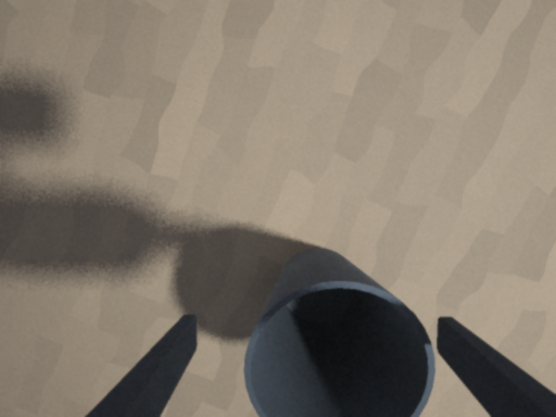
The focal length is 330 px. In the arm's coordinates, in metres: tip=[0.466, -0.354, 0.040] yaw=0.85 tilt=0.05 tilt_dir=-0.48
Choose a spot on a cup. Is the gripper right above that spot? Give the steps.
Cup: pixel (337, 345)
Spot straight below the gripper: (303, 260)
Gap right in the image ≈ 0.021 m
Gap up in the image ≈ -0.050 m
Image right, in the arm's axes = (cos(yaw), sin(yaw)) = (cos(0.85), sin(0.85)) = (0.660, 0.751)
Image up, in the arm's axes = (-sin(yaw), cos(yaw)) = (-0.751, 0.660)
Move = gap right × image right + gap up × image up = 0.021 × (0.660, 0.751) + (-0.050) × (-0.751, 0.660) = (0.051, -0.017) m
Goal = tip + move = (0.466, -0.354) + (0.051, -0.017) = (0.517, -0.371) m
Distance to move = √(0.051² + (-0.017)²) = 0.054 m
Lined up (within 0.02 m)? 0.054 ≥ 0.02, so no
